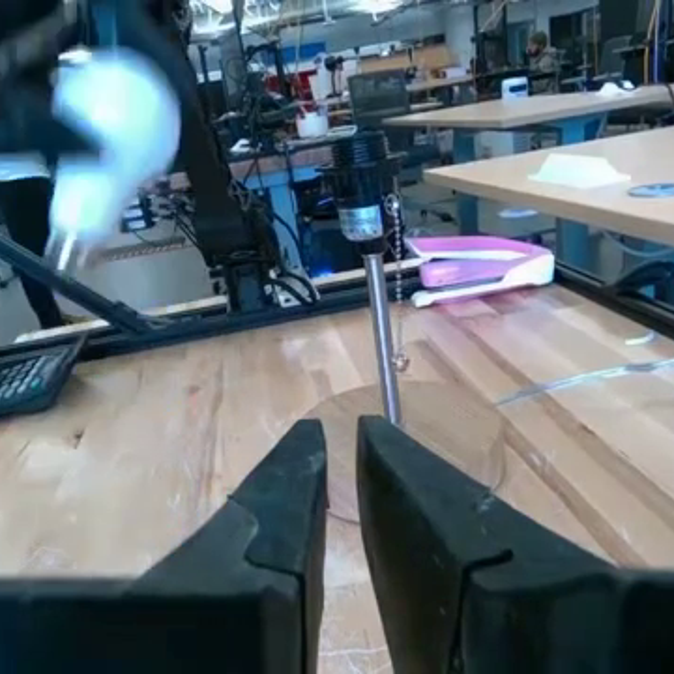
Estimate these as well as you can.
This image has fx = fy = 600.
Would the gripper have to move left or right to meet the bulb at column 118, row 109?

left

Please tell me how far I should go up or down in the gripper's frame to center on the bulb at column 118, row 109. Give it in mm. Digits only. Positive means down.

-57

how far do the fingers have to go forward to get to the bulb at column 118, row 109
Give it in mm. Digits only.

170

